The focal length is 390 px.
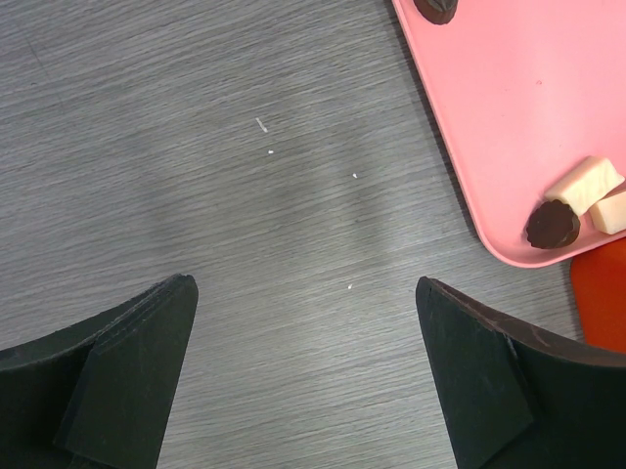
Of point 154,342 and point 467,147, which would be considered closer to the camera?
point 154,342

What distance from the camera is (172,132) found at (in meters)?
0.246

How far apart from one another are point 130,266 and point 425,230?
199 mm

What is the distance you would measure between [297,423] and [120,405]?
207 mm

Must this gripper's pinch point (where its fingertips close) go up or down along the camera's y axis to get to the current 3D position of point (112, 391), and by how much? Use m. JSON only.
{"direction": "down", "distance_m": 0.017}

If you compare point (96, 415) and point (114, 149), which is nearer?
point (96, 415)

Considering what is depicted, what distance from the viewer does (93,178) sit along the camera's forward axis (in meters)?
0.253

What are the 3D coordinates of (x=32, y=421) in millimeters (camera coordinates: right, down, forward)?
(-46, 30, 62)

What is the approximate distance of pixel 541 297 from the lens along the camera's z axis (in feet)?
0.817

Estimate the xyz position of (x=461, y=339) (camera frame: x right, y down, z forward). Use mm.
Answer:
(41, 29, 107)

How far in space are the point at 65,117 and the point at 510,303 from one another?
31.6cm

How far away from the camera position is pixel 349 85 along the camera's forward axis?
0.775 ft

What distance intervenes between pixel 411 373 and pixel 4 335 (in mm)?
291

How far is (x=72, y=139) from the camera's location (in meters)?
0.250

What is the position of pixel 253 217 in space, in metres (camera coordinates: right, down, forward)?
(-0.039, -0.013, 0.252)

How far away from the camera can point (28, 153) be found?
0.830 ft

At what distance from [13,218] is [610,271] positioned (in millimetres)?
376

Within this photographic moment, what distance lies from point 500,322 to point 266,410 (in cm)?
21.9

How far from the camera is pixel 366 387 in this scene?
26.5cm

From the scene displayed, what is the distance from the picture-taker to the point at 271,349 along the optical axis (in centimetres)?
26.5

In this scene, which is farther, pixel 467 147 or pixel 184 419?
pixel 184 419

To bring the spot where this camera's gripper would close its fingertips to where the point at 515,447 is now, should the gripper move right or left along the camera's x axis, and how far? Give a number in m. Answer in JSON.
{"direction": "right", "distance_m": 0.046}

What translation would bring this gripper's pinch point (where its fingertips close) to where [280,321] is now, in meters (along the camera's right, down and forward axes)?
(-0.020, 0.040, 0.112)

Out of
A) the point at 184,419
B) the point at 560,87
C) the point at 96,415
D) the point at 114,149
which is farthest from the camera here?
the point at 184,419

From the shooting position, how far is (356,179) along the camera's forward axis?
244mm

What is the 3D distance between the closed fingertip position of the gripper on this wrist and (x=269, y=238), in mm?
108

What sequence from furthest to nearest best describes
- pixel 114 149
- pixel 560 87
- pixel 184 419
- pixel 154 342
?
pixel 184 419
pixel 114 149
pixel 560 87
pixel 154 342
